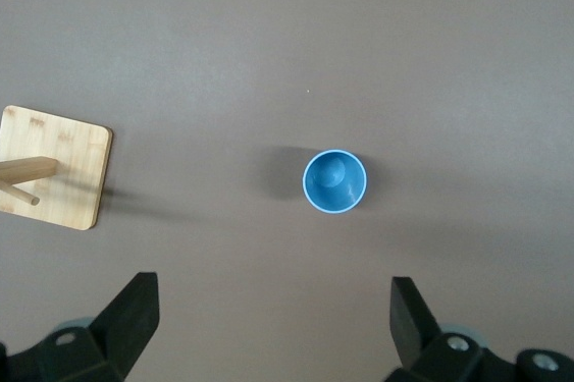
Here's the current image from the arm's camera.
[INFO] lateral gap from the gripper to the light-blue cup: 0.06m to the right.
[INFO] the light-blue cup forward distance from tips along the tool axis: 0.42m.
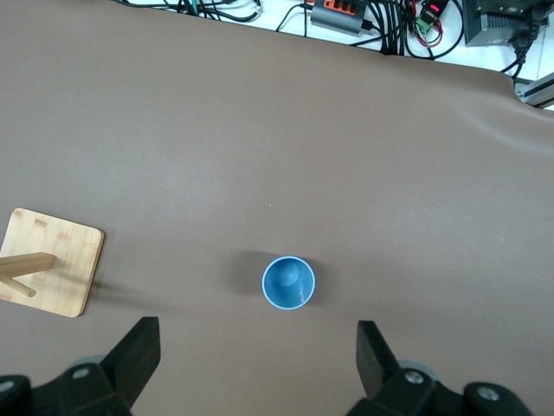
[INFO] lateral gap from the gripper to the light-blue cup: 0.03m to the right.
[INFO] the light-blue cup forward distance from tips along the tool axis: 0.42m.
